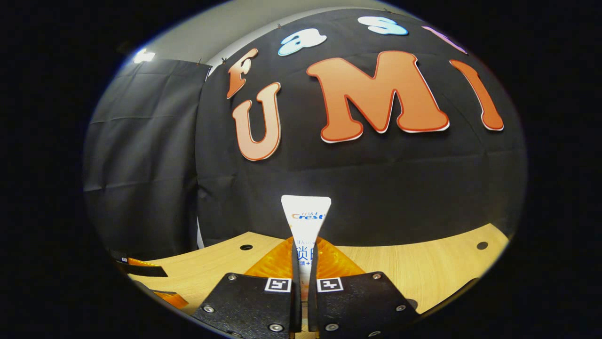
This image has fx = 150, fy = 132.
<question>Could you check which is nearer to the camera, pixel <375, 92> or pixel <239, 65>?</question>
<answer>pixel <375, 92></answer>
<question>How far away from the viewer does pixel <312, 237> sit? Use centimeters. Leave out the unit.</question>
<answer>12.4</answer>
<question>Give me the range from the camera to pixel <331, 117>. Use centimeters. Leave out the unit.</question>
<answer>38.7</answer>
<question>From this vantage point, how far off is pixel <179, 125>? Use centimeters. Leave out the unit.</question>
<answer>60.9</answer>
<question>Could you figure out which of pixel <405, 215> and pixel <199, 248> is farther away?</question>
<answer>pixel <199, 248></answer>
<question>How far is pixel <375, 92> from pixel <179, 125>? Use centimeters. Leave out the unit.</question>
<answer>94.1</answer>
<question>So how far is pixel <331, 117> from pixel <312, 237>? Use centimeters. Leave out the unit.</question>
<answer>36.3</answer>
